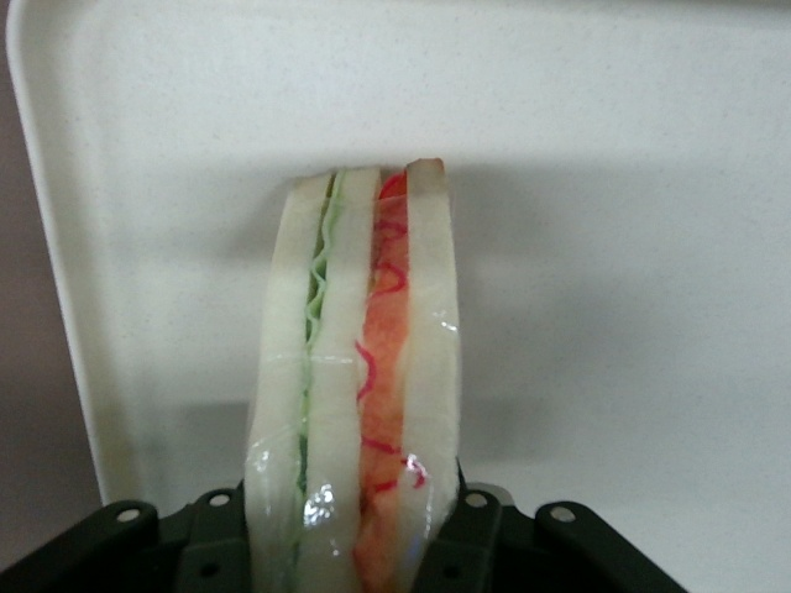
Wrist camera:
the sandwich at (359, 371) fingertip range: 2.7 in
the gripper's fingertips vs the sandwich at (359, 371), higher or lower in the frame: lower
